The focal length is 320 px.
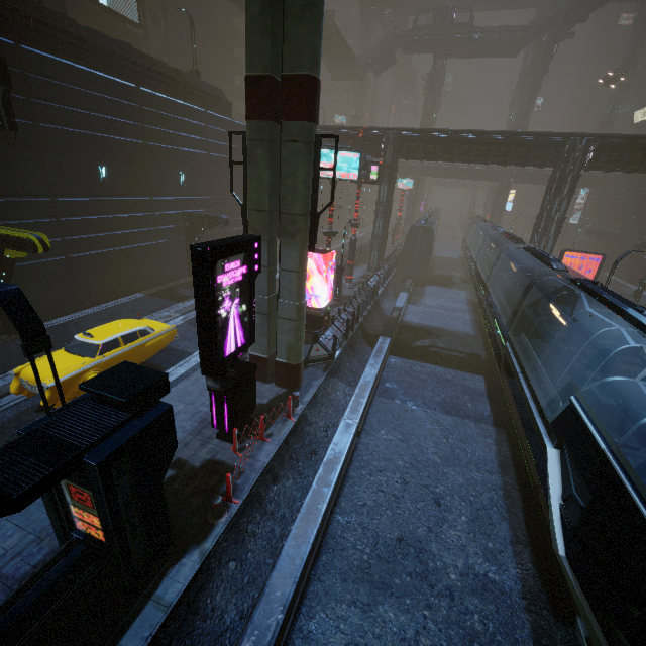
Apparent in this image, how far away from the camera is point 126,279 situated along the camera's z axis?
20.7m

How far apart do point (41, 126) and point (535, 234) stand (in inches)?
1311

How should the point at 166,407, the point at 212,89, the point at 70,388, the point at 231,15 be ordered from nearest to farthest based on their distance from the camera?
the point at 166,407 → the point at 70,388 → the point at 212,89 → the point at 231,15

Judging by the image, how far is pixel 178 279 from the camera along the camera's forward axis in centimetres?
2492

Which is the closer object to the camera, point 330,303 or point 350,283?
point 330,303

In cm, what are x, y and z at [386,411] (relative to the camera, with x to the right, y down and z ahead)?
(268, 375, 1372)

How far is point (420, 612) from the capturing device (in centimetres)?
724

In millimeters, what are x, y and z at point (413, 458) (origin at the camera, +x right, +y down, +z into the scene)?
(3186, 4788, 11391)

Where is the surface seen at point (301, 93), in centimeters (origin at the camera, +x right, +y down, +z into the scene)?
(-60, -632, 889)

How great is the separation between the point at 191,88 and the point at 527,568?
31150 mm

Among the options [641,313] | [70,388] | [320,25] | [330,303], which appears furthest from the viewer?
[330,303]

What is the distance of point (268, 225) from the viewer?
1063cm

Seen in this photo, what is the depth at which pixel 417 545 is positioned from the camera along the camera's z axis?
8.60m

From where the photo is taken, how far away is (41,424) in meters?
5.36

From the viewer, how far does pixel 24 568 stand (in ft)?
21.3

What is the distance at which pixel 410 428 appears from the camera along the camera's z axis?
42.1ft

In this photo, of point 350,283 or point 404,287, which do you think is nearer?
point 350,283

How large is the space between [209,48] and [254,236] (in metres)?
41.8

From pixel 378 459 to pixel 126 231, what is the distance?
19.4m

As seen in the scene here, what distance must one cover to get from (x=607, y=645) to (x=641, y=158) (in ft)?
95.7

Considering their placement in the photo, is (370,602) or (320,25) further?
(320,25)

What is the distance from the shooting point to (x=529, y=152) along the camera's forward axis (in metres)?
24.1

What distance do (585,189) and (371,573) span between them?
6732 cm
